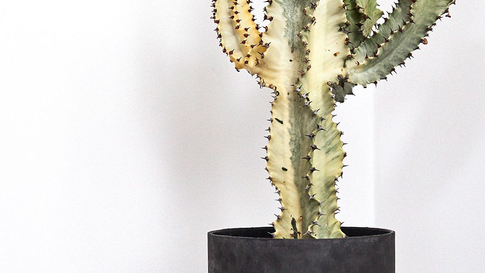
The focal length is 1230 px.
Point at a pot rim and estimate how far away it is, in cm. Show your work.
Position in the image: (270, 231)
Edges: (208, 234), (394, 234)
Size in pixels = 394 - 208 = 186 px
Actual size ≈ 26.4 cm
Distance from the camera = focal length · actual size / size in pixels = 1230 · 26.4 / 186 = 174.6 cm
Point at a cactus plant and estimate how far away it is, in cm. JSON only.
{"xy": [322, 18], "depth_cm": 167.7}
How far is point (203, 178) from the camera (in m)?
1.912
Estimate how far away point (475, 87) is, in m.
2.138
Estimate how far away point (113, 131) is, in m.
1.780
